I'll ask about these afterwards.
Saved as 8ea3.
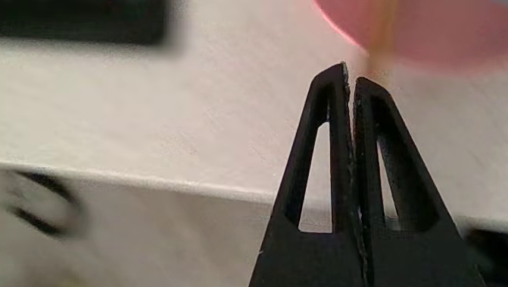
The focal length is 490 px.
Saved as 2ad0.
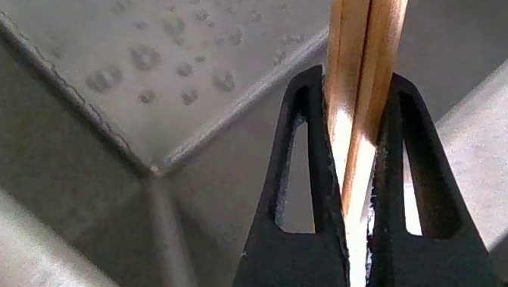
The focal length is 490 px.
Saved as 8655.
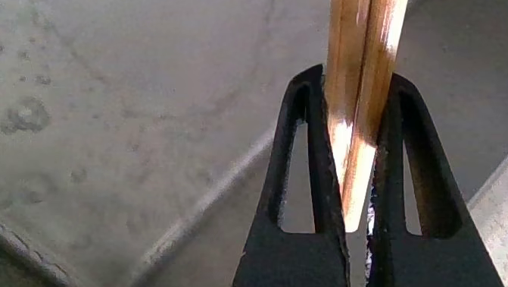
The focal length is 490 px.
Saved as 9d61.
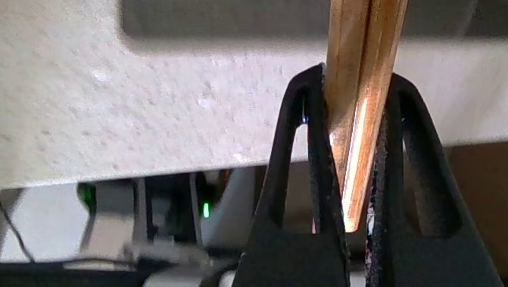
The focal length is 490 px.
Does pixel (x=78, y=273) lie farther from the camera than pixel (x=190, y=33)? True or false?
true
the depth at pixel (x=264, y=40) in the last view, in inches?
It's roughly 14.4 inches from the lens.
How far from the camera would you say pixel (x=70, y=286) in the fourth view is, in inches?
I'd estimate 17.2 inches.
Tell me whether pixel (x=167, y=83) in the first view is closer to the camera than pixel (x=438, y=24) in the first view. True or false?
false
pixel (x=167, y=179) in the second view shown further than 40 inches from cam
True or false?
false
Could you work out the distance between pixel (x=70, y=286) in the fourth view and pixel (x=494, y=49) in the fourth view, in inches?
Just about 17.3 inches.
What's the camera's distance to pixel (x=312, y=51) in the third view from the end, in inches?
I'd estimate 19.4 inches.
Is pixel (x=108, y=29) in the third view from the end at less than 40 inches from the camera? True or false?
true
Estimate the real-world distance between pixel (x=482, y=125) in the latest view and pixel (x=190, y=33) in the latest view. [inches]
I'd say 12.1 inches.
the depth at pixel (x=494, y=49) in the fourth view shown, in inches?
It's about 17.9 inches away.
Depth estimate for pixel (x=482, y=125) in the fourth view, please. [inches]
18.7 inches.
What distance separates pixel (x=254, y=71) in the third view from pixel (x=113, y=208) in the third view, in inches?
Best guess: 6.0 inches.
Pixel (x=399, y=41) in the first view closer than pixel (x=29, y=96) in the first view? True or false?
true
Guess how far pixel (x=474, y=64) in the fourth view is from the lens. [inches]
Somewhere near 17.8 inches.
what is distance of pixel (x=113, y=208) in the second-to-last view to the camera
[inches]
Roughly 15.3 inches.
